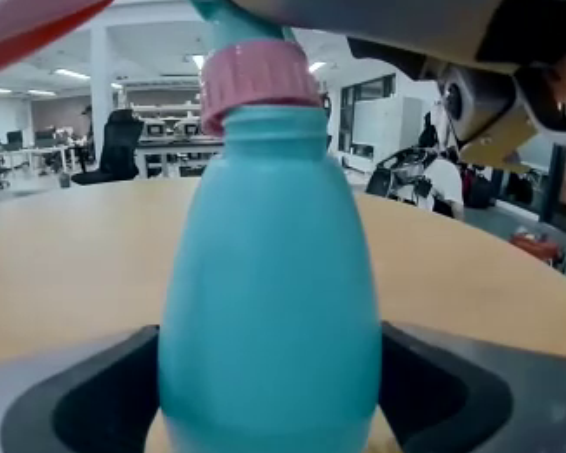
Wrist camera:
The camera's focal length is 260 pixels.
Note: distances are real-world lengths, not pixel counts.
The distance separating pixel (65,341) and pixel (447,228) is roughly 48.8 centimetres.
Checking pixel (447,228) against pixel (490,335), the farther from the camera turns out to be pixel (447,228).
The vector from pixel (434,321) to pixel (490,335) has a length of 4.5 centimetres.
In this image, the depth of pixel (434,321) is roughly 18.8 centimetres.
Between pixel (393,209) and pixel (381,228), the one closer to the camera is pixel (381,228).
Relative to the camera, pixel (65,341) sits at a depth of 14.1 centimetres.
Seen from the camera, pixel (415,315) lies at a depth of 19.8 centimetres.
